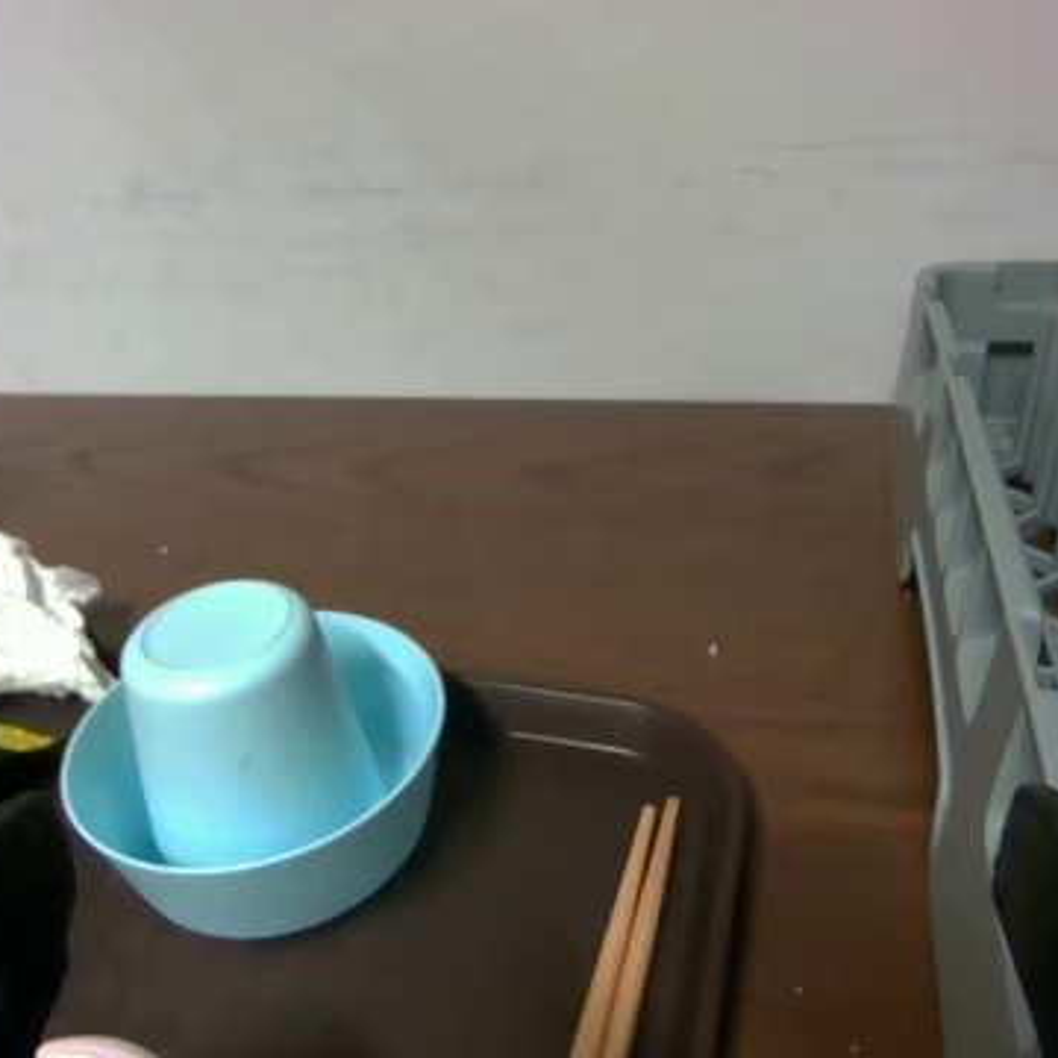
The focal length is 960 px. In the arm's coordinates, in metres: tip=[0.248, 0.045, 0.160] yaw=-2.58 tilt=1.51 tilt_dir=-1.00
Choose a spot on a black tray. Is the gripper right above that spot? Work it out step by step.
Black tray: at (445, 971)
Where the gripper would land: below the image
Gap right in the image ~ -0.038 m
Gap up in the image ~ 0.114 m
Image right, in the arm's axes = (cos(yaw), sin(yaw)) = (cos(-2.58), sin(-2.58)) = (-0.846, -0.533)
Image up, in the arm's axes = (-sin(yaw), cos(yaw)) = (0.533, -0.846)
Move = gap right * image right + gap up * image up = -0.038 * (-0.846, -0.533) + 0.114 * (0.533, -0.846) = (0.093, -0.076) m
Target = tip + move = (0.248, 0.045) + (0.093, -0.076) = (0.341, -0.031) m
Distance to move = sqrt(0.093**2 + (-0.076)**2) = 0.120 m
Lined up (within 0.02 m)? 0.120 >= 0.02, so no
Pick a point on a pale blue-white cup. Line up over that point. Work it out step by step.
Pale blue-white cup: at (257, 759)
Where the gripper would land: below the image
Gap right in the image ~ -0.083 m
Gap up in the image ~ 0.136 m
Image right, in the arm's axes = (cos(yaw), sin(yaw)) = (cos(-2.58), sin(-2.58)) = (-0.846, -0.533)
Image up, in the arm's axes = (-sin(yaw), cos(yaw)) = (0.533, -0.846)
Move = gap right * image right + gap up * image up = -0.083 * (-0.846, -0.533) + 0.136 * (0.533, -0.846) = (0.143, -0.071) m
Target = tip + move = (0.248, 0.045) + (0.143, -0.071) = (0.391, -0.026) m
Distance to move = sqrt(0.143**2 + (-0.071)**2) = 0.160 m
Lined up before moving (within 0.02 m)? 0.160 >= 0.02, so no
